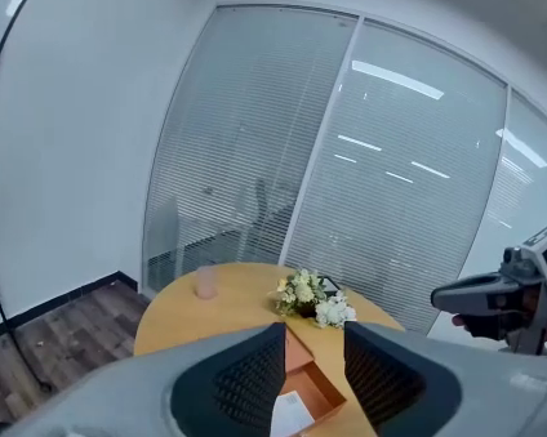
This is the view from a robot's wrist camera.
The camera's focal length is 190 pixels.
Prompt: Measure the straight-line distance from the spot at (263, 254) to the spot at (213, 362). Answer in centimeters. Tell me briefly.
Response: approx 117.6 cm

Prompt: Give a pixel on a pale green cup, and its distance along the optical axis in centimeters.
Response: There isn't a pale green cup in this view.

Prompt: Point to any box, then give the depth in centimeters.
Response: (320, 383), 37.6 cm

